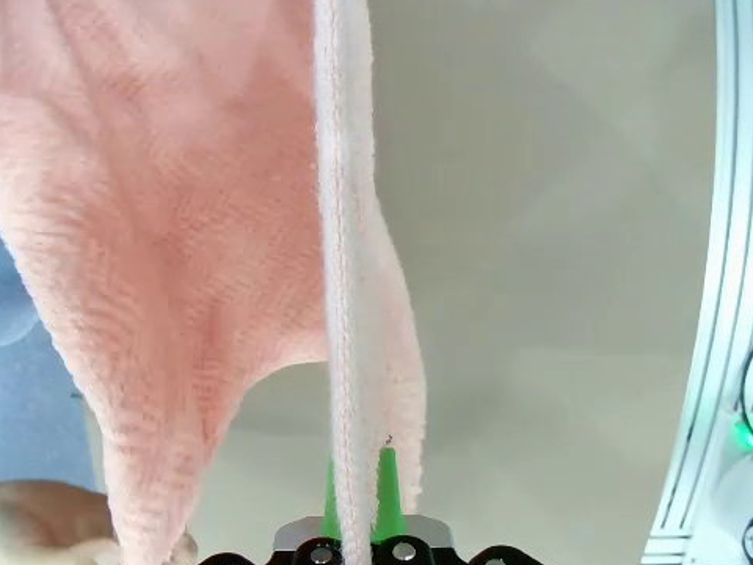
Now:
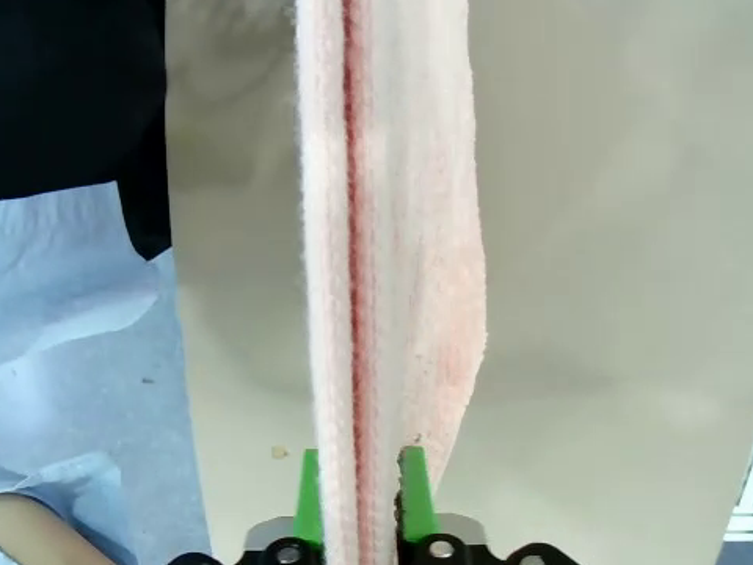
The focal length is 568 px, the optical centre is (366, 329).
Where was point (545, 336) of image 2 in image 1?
[438, 352]
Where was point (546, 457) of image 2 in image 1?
[444, 478]
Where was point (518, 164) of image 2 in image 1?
[409, 173]
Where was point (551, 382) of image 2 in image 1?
[446, 400]
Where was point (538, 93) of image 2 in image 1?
[432, 100]
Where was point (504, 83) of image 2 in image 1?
[396, 90]
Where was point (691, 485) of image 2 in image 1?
[602, 508]
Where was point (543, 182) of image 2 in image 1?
[435, 192]
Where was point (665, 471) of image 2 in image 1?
[573, 493]
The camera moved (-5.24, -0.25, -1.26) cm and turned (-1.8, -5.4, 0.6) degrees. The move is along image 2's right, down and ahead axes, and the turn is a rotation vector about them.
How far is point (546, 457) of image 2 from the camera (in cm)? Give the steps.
In image 1: (444, 478)
Lens distortion: too large to triangulate
Depth ≈ 52.4 cm
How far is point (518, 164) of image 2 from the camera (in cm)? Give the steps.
In image 1: (409, 173)
Lens distortion: too large to triangulate
Depth ≈ 45.2 cm
